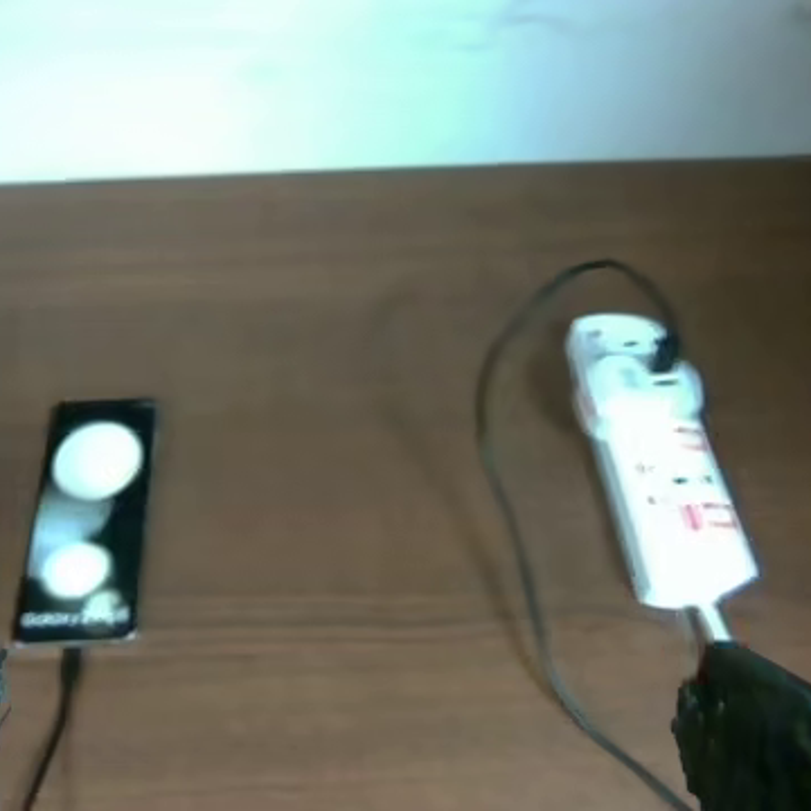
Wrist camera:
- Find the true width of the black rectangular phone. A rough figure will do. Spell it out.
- seven centimetres
